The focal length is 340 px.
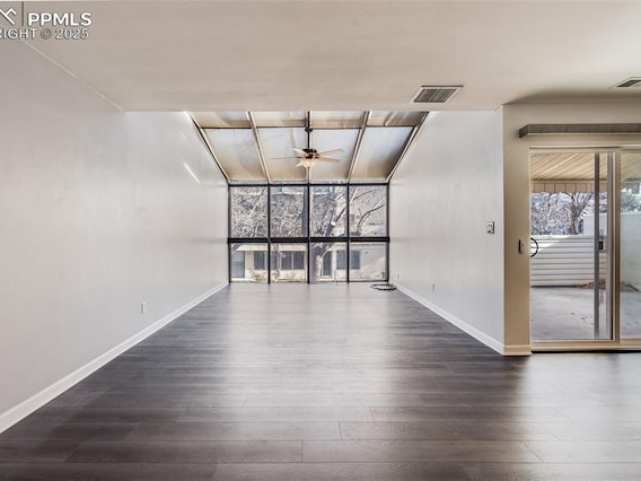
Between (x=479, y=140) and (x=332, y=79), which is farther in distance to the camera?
(x=479, y=140)

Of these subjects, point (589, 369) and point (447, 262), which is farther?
point (447, 262)

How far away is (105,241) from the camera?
3190 mm

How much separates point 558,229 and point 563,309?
1181 mm

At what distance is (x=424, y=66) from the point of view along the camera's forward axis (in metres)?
2.70

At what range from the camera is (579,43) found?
94.9 inches

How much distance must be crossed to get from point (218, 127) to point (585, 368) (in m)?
6.58

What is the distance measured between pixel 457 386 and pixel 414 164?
191 inches

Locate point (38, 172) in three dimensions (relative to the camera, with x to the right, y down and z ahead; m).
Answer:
(-2.02, -0.49, 2.38)

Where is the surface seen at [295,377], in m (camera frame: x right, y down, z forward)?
(-0.22, 1.18, 2.92)

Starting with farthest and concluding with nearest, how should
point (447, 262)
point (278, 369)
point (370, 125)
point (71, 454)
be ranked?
point (370, 125), point (447, 262), point (278, 369), point (71, 454)

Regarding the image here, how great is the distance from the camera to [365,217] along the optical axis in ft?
30.0

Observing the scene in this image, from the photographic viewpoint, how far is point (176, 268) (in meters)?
5.17

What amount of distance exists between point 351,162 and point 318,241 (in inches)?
88.2

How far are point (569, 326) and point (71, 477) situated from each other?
4796mm

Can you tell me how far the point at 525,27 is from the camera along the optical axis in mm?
2211

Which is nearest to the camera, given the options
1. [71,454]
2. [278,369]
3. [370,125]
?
[71,454]

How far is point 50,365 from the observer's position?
2465 mm

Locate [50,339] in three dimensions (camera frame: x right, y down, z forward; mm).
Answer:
(-2013, 734, 2467)

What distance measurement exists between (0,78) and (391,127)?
19.3 feet

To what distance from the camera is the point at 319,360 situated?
3310 mm

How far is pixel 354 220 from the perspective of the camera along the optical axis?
9099mm

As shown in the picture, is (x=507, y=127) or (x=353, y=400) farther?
(x=507, y=127)
